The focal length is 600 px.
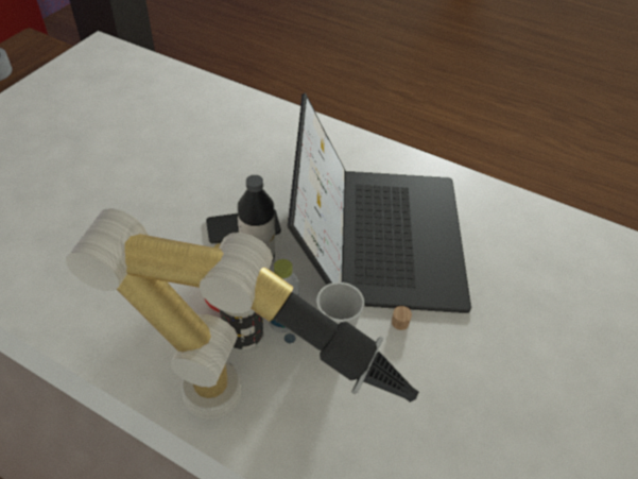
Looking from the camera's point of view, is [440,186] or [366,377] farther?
[440,186]

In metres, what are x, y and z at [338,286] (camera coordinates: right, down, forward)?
(0.032, 0.078, 1.003)

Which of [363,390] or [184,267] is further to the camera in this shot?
[363,390]

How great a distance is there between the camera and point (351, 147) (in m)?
1.379

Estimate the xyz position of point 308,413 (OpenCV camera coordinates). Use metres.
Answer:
(-0.017, 0.275, 0.946)

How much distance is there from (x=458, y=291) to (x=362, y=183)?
0.323m

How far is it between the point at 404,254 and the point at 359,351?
431 mm

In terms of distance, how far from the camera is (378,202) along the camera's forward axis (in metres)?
1.246

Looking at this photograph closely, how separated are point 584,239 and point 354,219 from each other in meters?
0.464

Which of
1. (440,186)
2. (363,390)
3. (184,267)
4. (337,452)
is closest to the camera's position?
(184,267)

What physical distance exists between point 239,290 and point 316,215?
1.177 ft

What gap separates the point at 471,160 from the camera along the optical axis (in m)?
2.714

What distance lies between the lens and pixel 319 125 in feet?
3.924

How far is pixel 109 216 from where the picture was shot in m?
0.733

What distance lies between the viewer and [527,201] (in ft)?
4.222

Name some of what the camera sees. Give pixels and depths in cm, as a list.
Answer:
- bottle [257,212]: 102.8 cm
- laptop [377,227]: 119.9 cm
- cup [341,303]: 103.0 cm
- cylinder [401,318]: 104.2 cm

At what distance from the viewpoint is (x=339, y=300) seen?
3.365 ft

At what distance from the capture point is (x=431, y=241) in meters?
1.182
